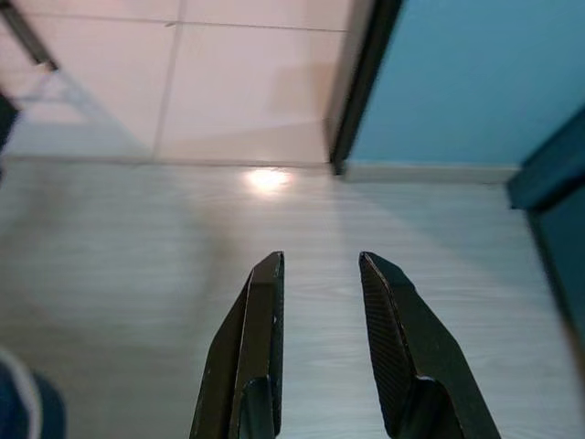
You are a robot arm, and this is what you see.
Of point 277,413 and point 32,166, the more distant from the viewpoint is point 32,166.
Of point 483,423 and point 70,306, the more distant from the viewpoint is point 70,306.
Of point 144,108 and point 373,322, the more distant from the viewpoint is point 144,108.
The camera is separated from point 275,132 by 0.94 metres.
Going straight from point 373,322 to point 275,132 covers 0.88 metres.
